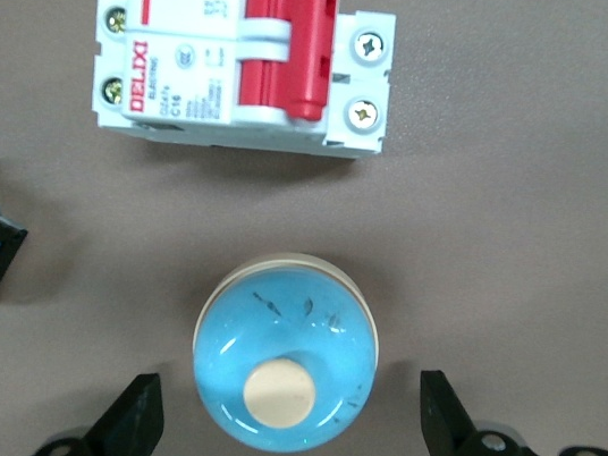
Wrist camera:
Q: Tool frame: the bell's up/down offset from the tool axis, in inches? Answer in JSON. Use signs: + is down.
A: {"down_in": -0.9}
